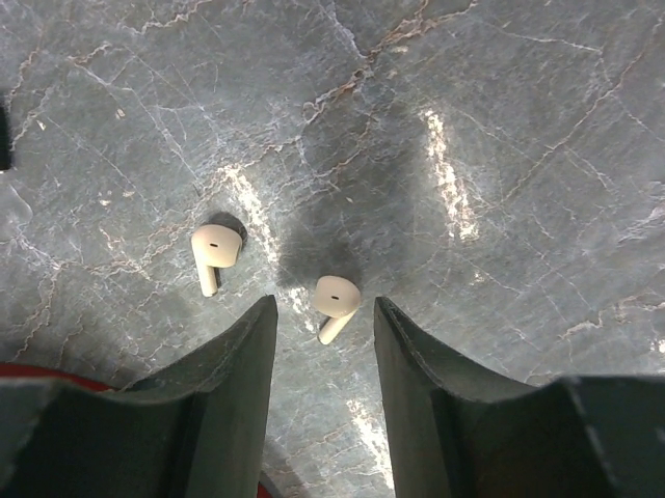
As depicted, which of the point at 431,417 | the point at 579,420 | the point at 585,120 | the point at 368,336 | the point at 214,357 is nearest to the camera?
the point at 579,420

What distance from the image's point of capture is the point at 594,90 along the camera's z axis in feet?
0.412

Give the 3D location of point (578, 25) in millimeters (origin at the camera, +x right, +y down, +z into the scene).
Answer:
(74, -67, 119)

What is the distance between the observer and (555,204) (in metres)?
0.141

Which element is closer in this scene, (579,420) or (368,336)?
(579,420)

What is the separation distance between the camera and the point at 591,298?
0.153 m

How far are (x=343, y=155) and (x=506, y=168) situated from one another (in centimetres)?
5.6

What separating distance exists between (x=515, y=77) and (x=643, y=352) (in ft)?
0.399

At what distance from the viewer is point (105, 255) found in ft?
0.533

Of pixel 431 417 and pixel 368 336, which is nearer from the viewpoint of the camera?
pixel 431 417

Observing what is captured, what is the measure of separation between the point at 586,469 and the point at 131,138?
154 millimetres

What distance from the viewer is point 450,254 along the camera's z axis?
0.151 m

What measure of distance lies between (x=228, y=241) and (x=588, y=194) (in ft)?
0.416

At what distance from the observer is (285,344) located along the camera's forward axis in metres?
0.173

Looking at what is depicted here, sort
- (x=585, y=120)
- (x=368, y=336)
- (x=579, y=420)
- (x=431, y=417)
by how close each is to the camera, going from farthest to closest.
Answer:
(x=368, y=336) → (x=585, y=120) → (x=431, y=417) → (x=579, y=420)

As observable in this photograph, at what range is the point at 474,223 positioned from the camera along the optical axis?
5.73 inches

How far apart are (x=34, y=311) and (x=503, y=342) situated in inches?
7.89

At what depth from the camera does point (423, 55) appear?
12.6 cm

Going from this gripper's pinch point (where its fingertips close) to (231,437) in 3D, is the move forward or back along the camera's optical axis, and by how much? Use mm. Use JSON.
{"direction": "back", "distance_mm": 71}

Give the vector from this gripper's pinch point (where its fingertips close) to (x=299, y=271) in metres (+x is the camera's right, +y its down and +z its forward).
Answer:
(-0.010, -0.012, 0.009)

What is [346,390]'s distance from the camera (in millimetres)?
180

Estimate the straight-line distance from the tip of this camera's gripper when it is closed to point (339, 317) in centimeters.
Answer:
1.3

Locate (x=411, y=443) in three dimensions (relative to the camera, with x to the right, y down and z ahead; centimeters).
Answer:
(1.7, 4.0, 8.4)

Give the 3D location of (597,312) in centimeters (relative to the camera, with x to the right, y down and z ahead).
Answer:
(10.3, 2.4, 15.5)

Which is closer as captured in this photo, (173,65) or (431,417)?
(431,417)

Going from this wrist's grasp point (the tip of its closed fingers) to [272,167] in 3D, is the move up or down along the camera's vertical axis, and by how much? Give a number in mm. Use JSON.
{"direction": "up", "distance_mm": 50}

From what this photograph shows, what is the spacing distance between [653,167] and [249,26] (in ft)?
0.456
